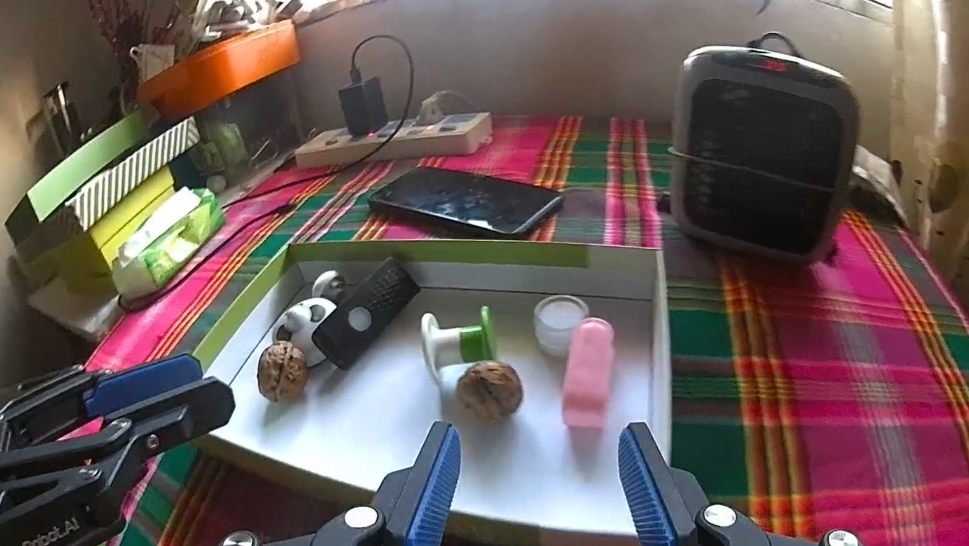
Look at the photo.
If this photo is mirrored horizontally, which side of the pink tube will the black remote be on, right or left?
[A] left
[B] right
B
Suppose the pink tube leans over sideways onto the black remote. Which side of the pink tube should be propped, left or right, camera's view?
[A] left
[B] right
A
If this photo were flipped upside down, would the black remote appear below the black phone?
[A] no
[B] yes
A
